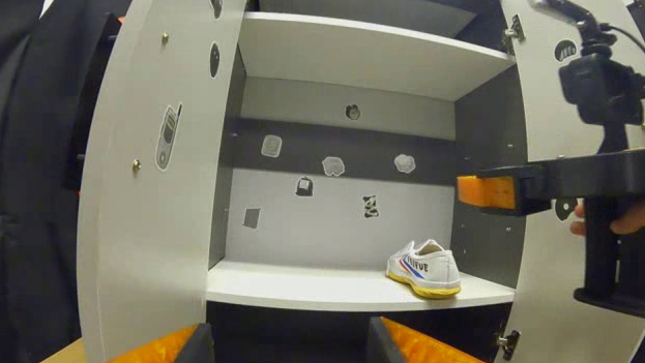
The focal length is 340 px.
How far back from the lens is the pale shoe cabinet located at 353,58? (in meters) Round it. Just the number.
0.59
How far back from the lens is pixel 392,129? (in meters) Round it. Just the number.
0.75
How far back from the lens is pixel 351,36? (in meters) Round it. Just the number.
0.51
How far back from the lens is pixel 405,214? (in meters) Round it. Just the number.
0.75
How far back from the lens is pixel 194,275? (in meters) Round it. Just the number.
0.33
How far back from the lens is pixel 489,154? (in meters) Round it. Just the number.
0.61
